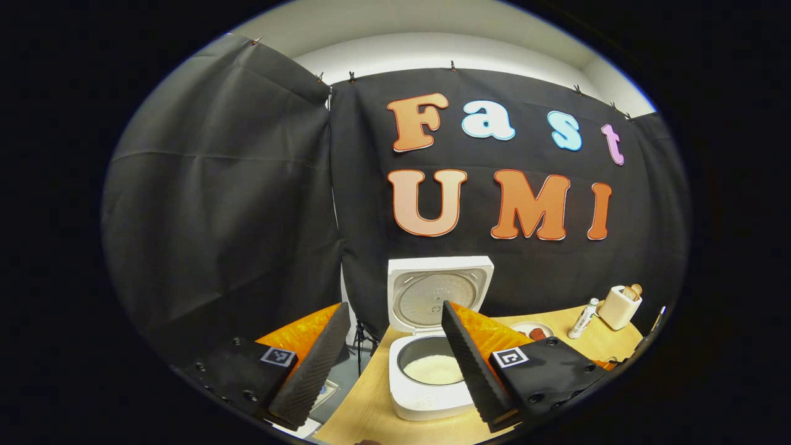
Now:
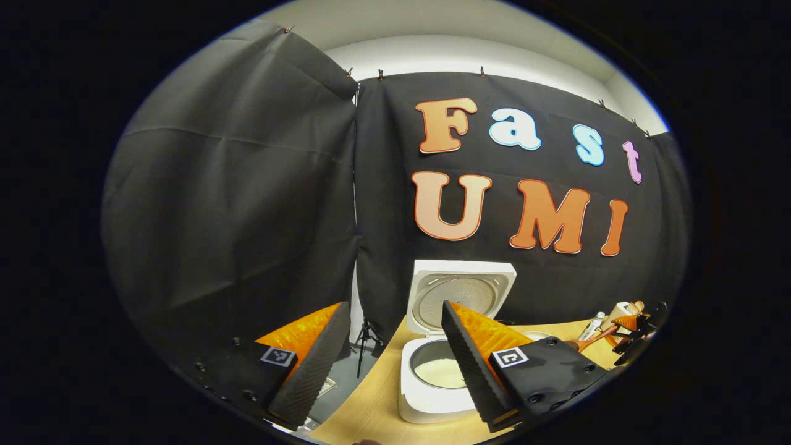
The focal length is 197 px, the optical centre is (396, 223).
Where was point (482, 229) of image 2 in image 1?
[461, 223]
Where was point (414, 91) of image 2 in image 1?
[385, 90]
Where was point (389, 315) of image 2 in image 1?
[381, 315]
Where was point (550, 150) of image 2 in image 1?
[525, 139]
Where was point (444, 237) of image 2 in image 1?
[424, 233]
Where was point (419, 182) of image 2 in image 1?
[396, 180]
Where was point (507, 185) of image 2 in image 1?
[483, 177]
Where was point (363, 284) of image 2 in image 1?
[350, 286]
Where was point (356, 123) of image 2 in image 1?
[330, 127]
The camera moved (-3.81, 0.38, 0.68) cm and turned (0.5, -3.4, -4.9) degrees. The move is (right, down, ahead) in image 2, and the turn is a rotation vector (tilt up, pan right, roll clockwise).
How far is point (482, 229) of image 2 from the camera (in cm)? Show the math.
Same point in image 1: (461, 223)
Lens distortion: small
With the camera's turn undone = (461, 223) rotated by (-0.5, 3.4, 4.9) degrees = (474, 231)
Disparity in x = 474 - 482 = -8 px, too small to triangulate
Depth by eye: about 73.1 cm
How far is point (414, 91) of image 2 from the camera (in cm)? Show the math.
Same point in image 1: (385, 90)
Lens distortion: too large to triangulate
Depth by eye: about 77.2 cm
